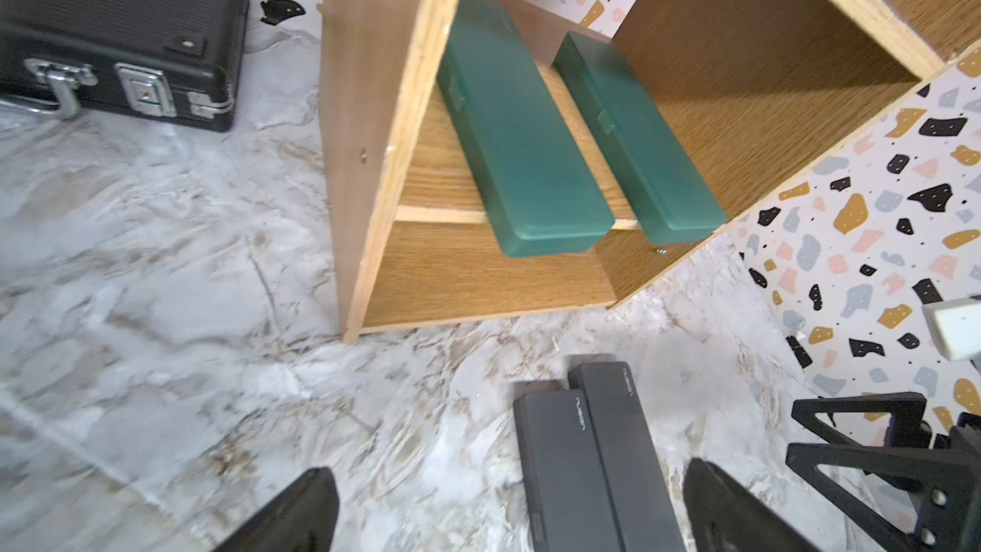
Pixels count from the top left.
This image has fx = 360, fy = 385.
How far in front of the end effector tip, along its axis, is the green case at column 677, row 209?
Depth-wise, along the approach, the green case at column 677, row 209 lies in front of the fingers by 185 millimeters.

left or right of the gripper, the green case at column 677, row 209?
In the photo, the green case at column 677, row 209 is found to the right of the gripper.

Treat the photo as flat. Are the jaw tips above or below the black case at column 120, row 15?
The jaw tips appear below the black case at column 120, row 15 in the photo.

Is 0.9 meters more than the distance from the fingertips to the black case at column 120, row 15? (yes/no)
yes

